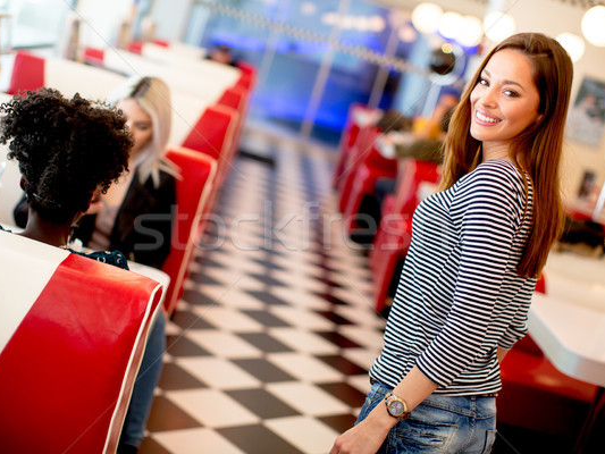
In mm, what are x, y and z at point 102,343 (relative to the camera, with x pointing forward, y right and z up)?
(1056, -320, -186)

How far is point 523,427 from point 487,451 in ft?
4.12

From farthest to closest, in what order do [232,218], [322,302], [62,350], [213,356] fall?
[232,218], [322,302], [213,356], [62,350]

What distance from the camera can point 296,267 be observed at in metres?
4.66

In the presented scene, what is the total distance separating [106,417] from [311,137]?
32.5 feet

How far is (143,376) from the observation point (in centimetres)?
204

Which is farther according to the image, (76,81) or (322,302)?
(322,302)

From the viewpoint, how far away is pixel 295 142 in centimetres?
1046

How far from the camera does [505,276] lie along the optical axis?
3.70 ft

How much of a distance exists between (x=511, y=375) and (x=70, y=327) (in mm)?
1779

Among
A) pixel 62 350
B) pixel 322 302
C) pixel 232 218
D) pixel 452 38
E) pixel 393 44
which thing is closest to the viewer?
pixel 62 350

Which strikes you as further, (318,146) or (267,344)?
(318,146)

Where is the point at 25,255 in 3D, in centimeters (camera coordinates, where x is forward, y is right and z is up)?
(107, -45, -5)

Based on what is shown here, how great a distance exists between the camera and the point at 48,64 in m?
3.06

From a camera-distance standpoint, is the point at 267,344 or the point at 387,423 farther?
the point at 267,344

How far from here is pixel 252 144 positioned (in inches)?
366

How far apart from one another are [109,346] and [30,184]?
42 centimetres

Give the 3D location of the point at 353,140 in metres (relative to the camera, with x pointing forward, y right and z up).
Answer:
(7.63, 0.59, 1.00)

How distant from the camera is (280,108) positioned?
10.9 meters

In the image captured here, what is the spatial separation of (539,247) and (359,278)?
3680 millimetres

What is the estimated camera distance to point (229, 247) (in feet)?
15.3

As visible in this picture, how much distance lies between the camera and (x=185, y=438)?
2284mm

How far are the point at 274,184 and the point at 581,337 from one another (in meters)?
5.26
